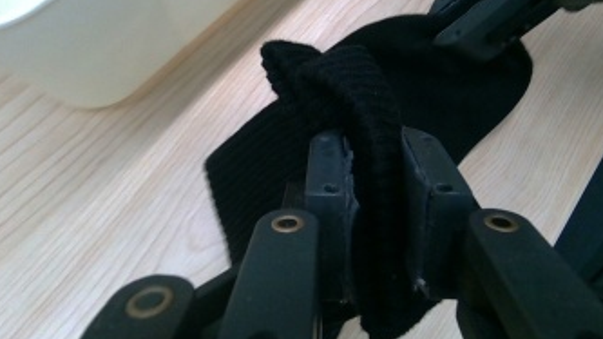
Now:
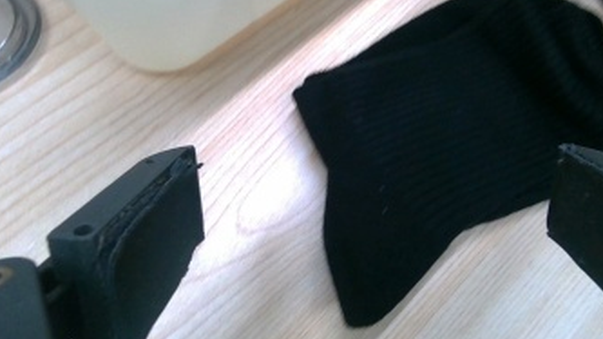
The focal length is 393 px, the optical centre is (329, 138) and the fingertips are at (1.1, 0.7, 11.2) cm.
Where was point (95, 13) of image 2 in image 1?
[21, 67]
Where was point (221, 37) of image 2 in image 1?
[153, 67]
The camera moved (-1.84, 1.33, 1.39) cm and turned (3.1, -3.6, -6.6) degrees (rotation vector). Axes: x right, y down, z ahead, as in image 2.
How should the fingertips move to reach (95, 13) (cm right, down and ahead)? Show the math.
Same point in image 1: (21, 67)
Lens distortion: small
With the camera's turn undone = (21, 67) rotated by (-3.1, 3.6, 6.6) degrees = (70, 60)
Disparity in y = 60 - 13 = 47 px
Pixels from centre = 60 - 138 = -78 px
Depth = (focal length * move down - pixels from centre * move ahead) / disparity = (393 * 1.33 - (-78) * 1.39) / 47 = (522.69 - (-108.42)) / 47 = 631.11 / 47 = 13.4 cm
Right of the camera = (x - centre x) * depth / focal length = (95 - 329) * 13.4 / 393 = -8.0 cm
Down from the camera = (y - centre y) * depth / focal length = (13 - 138) * 13.4 / 393 = -4.3 cm
From the fingertips = (right, down, depth) - fingertips = (-8.0, -4.3, 13.4) - (1.1, 0.7, 11.2) = (-9.1, -5.0, 2.2) cm
Is that point where the fingertips would close? no
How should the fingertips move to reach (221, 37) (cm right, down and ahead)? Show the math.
Same point in image 1: (153, 67)
Lens distortion: small
With the camera's turn undone = (153, 67) rotated by (-3.1, 3.6, 6.6) degrees = (191, 73)
Disparity in y = 73 - 37 = 36 px
Pixels from centre = 73 - 138 = -65 px
Depth = (focal length * move down - pixels from centre * move ahead) / disparity = (393 * 1.33 - (-65) * 1.39) / 36 = (522.69 - (-90.35)) / 36 = 613.04 / 36 = 17.0 cm
Right of the camera = (x - centre x) * depth / focal length = (221 - 329) * 17.0 / 393 = -4.7 cm
Down from the camera = (y - centre y) * depth / focal length = (37 - 138) * 17.0 / 393 = -4.4 cm
From the fingertips = (right, down, depth) - fingertips = (-4.7, -4.4, 17.0) - (1.1, 0.7, 11.2) = (-5.8, -5.1, 5.8) cm
Is that point where the fingertips would close? no
